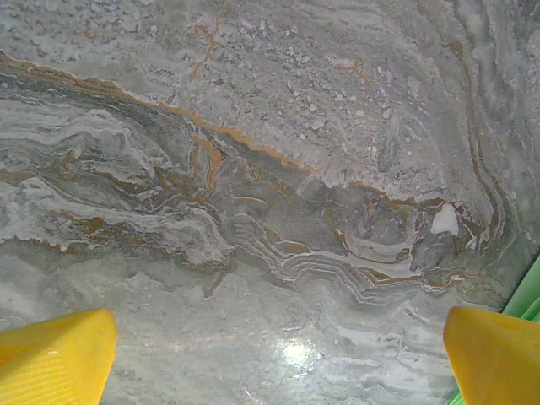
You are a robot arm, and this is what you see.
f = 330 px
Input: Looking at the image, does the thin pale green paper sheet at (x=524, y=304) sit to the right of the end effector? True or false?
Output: true
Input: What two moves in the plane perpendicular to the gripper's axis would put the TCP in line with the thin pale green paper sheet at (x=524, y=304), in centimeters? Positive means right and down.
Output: 16.2, 8.1
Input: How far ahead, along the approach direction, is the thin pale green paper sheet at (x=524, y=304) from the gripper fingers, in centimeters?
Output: 9.9
